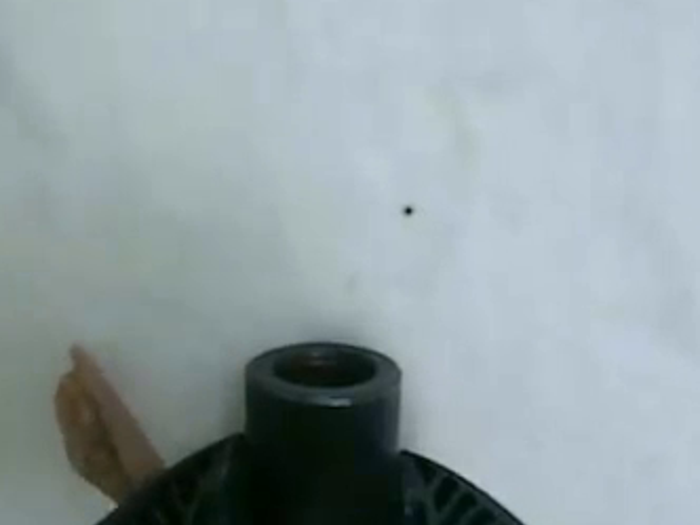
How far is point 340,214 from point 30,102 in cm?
3.6

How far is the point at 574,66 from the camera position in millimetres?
102

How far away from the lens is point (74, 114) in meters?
0.10

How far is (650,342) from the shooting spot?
112mm

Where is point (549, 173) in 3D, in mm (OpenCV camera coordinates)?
(22, -10, 106)

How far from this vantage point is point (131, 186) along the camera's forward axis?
4.23 inches

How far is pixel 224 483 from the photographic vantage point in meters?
0.10

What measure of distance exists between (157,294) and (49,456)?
0.03 metres

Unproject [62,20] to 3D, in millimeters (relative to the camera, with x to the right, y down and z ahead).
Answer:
(-30, -25, 102)

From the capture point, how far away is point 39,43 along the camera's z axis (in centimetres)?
10.3

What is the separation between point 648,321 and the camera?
11.1 centimetres

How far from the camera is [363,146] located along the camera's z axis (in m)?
0.10

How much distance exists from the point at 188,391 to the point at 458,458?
35mm

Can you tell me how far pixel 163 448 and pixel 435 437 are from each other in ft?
0.11

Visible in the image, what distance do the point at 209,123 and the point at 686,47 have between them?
0.05 meters

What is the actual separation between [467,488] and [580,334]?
0.02 meters

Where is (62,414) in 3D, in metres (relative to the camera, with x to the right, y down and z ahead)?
(-0.035, 0.018, 0.114)

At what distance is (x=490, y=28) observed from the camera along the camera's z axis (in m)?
0.10
